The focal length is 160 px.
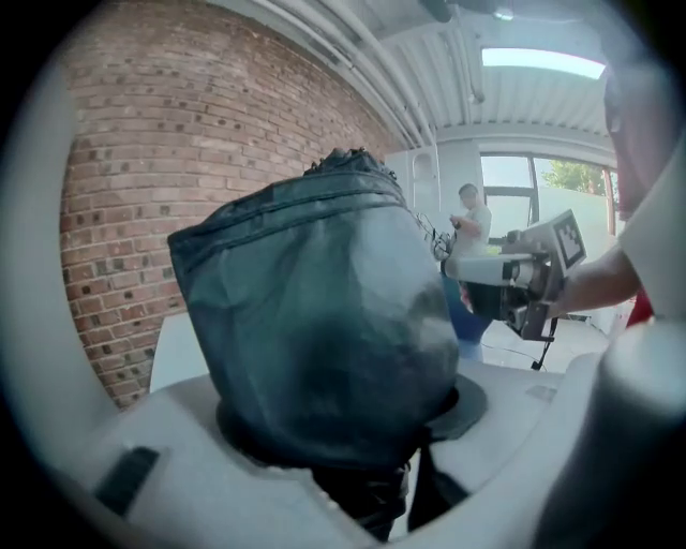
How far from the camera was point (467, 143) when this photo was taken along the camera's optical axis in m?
1.725

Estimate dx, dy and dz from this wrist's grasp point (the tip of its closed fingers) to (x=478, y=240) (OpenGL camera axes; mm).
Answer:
(1374, 399, -1292)

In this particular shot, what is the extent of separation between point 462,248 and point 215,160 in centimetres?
205.9

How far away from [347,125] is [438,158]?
1871mm

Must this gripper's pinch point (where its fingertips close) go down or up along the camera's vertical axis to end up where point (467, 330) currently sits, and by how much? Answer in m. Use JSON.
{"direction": "down", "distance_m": 0.269}

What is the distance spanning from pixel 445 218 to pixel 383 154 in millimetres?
1363

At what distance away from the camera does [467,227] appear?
1.409m

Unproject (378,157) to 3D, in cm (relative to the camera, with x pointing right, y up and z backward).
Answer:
(34.7, 125.3, -149.8)

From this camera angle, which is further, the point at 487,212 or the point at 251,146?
the point at 487,212

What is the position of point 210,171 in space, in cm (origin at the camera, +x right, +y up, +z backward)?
(-57.0, 43.2, -49.0)

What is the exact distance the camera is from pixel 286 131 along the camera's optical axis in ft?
2.322

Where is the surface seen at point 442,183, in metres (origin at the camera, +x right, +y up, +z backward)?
(1.491, 1.404, -2.120)

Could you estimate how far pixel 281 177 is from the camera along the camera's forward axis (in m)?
0.757

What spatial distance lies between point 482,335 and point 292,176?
1.411 metres

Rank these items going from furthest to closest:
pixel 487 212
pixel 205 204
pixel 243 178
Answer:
pixel 487 212 → pixel 243 178 → pixel 205 204

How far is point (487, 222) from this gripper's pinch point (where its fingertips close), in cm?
197.0

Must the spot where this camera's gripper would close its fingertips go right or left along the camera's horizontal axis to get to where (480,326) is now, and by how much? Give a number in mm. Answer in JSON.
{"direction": "right", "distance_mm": 730}

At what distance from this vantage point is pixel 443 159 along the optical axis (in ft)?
6.614

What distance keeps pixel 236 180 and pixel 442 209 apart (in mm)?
2615

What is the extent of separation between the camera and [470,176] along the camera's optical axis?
185.2 cm

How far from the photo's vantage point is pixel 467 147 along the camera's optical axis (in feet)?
5.726

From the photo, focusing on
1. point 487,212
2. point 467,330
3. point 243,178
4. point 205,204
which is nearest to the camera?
point 205,204

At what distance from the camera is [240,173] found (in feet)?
1.945

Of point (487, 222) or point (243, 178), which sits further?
point (487, 222)

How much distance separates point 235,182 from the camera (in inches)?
23.06

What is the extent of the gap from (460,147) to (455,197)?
2.809 ft

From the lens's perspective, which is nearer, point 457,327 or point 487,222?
point 457,327
